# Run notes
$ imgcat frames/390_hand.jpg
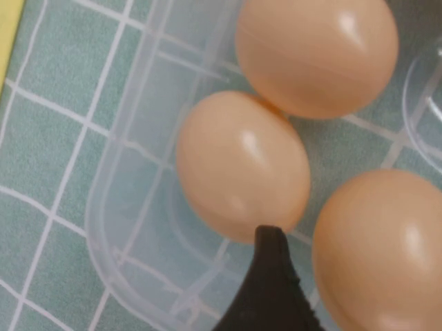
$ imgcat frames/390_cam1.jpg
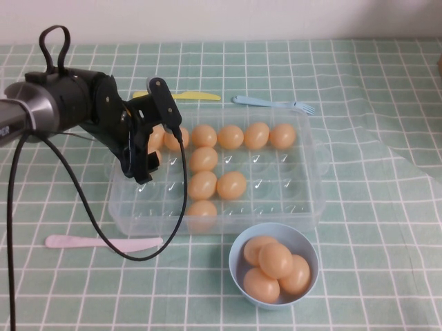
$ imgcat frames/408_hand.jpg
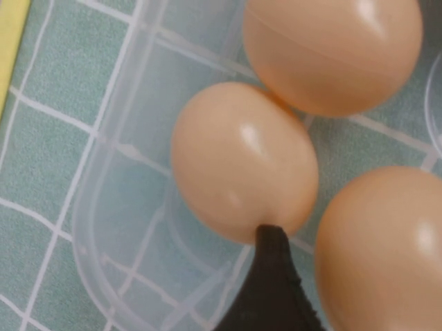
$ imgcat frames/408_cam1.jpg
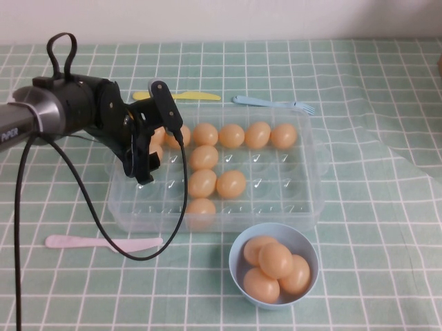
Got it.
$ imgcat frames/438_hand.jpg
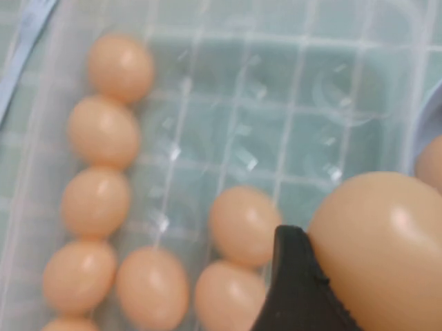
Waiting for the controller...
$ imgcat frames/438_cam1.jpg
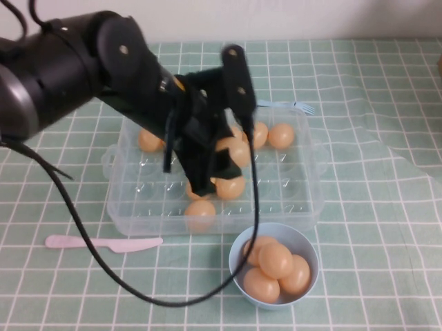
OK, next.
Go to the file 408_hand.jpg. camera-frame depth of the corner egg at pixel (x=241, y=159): 0.120 m
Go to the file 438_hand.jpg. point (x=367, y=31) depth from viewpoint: 0.286 m
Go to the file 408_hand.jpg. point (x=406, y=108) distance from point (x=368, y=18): 0.043 m
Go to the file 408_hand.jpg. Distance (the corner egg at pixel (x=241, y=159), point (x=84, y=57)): 0.098 m
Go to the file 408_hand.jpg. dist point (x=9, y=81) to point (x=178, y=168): 0.110 m
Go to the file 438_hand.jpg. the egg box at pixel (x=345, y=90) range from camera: 0.282 m
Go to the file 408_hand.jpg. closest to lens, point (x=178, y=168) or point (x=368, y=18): Point (x=368, y=18)
